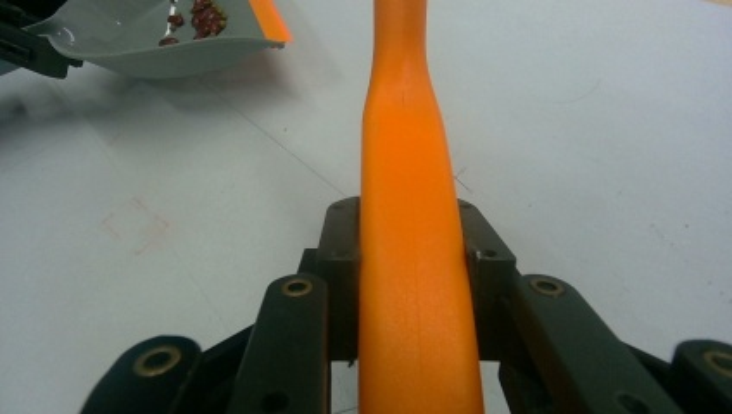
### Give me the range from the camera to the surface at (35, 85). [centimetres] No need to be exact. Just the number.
34

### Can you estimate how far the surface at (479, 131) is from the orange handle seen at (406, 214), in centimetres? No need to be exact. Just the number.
17

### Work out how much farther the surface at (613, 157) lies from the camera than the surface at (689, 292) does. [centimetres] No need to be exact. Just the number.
5

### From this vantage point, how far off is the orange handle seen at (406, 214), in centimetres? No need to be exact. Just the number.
9

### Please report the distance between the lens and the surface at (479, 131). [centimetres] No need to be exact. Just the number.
23

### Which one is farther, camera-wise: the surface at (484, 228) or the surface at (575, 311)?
surface at (484, 228)

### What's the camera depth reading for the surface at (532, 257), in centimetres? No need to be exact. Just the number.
18

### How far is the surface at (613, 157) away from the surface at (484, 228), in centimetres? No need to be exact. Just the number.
16

